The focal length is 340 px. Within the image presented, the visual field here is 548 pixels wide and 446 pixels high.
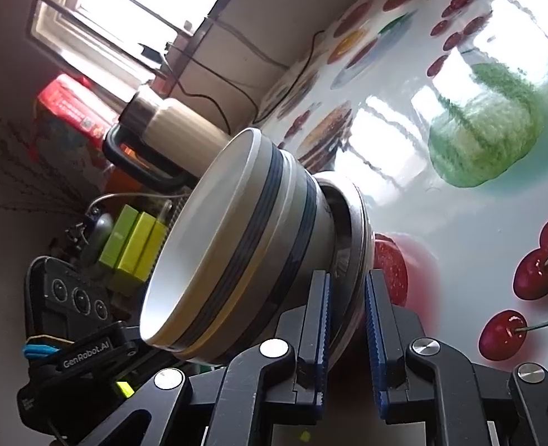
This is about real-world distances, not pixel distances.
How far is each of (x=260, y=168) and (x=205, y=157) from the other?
1.745 ft

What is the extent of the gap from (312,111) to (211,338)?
1.061 feet

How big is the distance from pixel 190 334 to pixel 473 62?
8.34 inches

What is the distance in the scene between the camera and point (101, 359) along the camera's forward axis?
0.540ft

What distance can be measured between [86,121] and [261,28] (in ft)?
1.67

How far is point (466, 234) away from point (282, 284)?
79mm

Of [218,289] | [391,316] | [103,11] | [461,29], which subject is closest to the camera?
[391,316]

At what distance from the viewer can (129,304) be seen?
93.1cm

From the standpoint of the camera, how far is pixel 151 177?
0.57 m

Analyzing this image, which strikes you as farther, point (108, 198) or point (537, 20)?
point (108, 198)

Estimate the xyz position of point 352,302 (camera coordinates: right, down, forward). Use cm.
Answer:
(2.9, 3.0, 12.5)

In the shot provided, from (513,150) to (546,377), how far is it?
4.13 inches

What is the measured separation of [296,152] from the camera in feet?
1.18

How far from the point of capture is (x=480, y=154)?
0.450ft

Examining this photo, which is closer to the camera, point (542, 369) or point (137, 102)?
point (542, 369)

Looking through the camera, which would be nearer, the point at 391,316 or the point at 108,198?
the point at 391,316

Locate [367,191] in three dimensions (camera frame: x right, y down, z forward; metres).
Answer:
(0.059, -0.020, 0.210)

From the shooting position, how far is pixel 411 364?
0.07 meters

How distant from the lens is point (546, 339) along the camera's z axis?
7.8 cm

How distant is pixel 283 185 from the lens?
0.12 metres

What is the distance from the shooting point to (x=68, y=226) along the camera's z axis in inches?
43.48

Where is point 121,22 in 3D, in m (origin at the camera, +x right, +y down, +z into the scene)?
(-0.438, -0.510, 0.739)

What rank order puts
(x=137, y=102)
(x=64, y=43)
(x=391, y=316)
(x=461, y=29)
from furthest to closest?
(x=64, y=43)
(x=137, y=102)
(x=461, y=29)
(x=391, y=316)
